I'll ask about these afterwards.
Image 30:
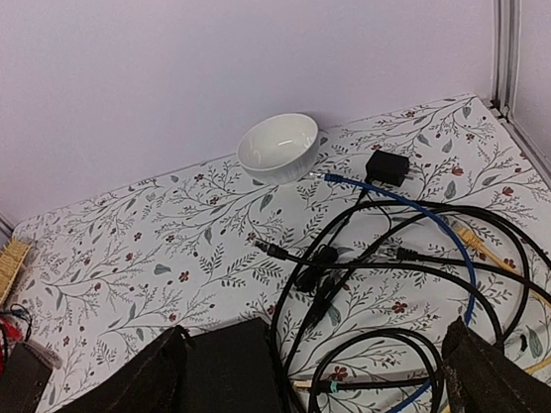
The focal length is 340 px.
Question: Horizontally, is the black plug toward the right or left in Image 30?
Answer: right

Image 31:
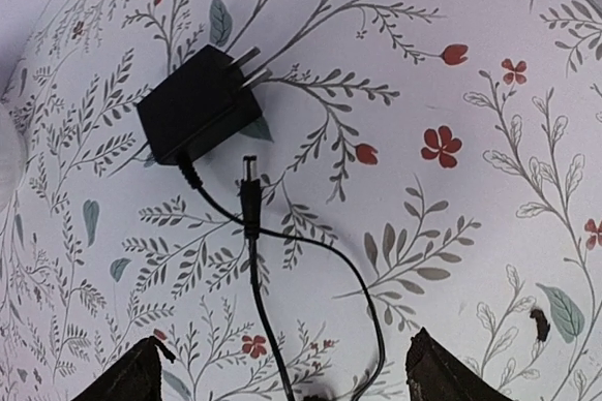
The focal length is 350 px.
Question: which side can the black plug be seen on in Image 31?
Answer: left

